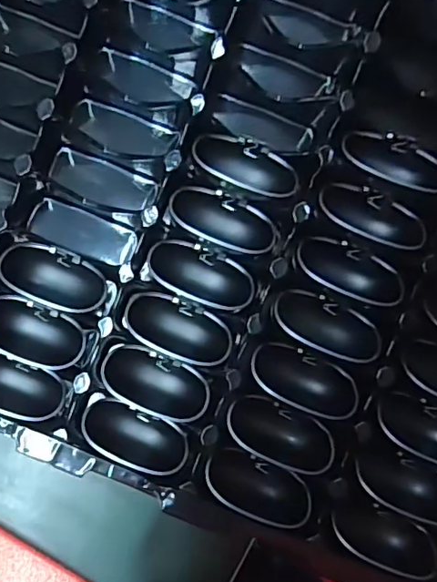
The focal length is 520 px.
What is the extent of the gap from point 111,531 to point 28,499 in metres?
0.052

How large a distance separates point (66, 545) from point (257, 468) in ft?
0.389

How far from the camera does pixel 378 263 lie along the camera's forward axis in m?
0.301

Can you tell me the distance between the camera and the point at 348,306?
0.294 meters

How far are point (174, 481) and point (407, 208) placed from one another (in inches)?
7.50

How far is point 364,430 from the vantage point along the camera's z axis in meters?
0.274

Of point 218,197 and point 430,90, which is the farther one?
point 430,90

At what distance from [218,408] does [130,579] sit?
4.51 inches

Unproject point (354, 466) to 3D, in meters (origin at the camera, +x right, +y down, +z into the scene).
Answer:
(0.068, 0.095, 0.276)

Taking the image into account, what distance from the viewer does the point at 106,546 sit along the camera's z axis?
275 millimetres

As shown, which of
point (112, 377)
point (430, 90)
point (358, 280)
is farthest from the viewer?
point (430, 90)

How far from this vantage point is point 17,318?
266 millimetres

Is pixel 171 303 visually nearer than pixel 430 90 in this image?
Yes

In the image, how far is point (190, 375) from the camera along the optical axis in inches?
10.92

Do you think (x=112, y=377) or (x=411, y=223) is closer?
(x=112, y=377)

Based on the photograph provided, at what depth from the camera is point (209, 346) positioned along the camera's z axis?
0.286 m

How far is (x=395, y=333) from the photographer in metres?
0.289

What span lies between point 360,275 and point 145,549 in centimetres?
19.5

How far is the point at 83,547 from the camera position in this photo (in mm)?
273

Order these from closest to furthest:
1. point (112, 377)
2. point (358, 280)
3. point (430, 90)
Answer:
1. point (112, 377)
2. point (358, 280)
3. point (430, 90)

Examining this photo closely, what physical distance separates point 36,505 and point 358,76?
0.293 m

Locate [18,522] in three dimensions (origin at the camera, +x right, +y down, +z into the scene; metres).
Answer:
(-0.117, 0.136, 0.271)

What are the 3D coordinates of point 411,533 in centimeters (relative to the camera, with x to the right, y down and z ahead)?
(10.2, 13.6, 29.0)
